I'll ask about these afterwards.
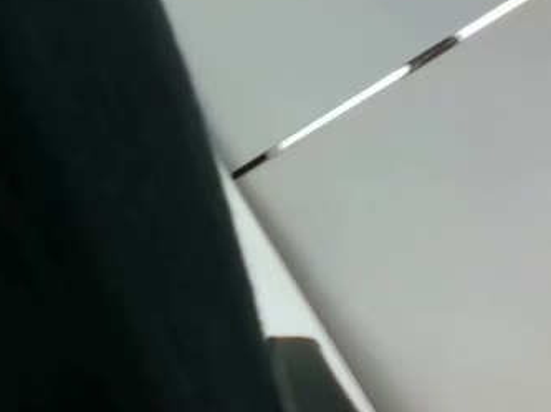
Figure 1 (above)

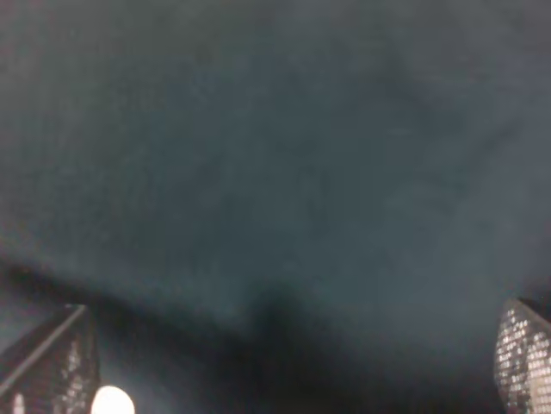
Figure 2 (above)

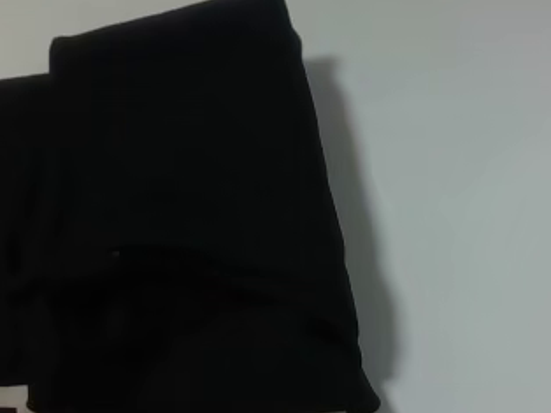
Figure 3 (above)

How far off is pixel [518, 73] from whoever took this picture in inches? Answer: 22.9 inches or so.
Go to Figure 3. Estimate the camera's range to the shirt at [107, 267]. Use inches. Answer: 16.6 inches.
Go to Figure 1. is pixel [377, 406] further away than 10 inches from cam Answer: yes
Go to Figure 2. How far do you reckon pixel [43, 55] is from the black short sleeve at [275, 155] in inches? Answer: I'd say 3.4 inches.
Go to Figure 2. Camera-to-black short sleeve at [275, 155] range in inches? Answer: The black short sleeve at [275, 155] sits about 7.2 inches away.
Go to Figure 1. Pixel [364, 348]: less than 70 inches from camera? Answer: yes
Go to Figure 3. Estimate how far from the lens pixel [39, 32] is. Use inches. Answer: Approximately 24.7 inches.
